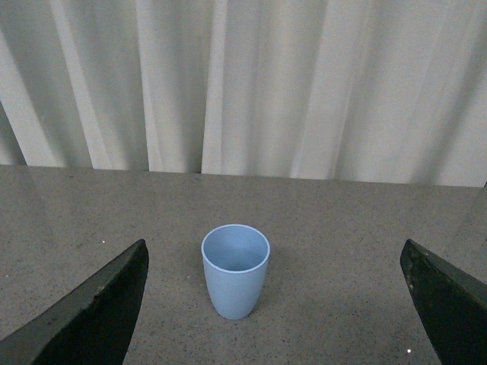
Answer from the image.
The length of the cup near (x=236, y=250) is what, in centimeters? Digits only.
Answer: 11.4
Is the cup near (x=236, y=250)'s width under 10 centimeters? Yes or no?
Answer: yes
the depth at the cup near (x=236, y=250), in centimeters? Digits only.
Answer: 39.4
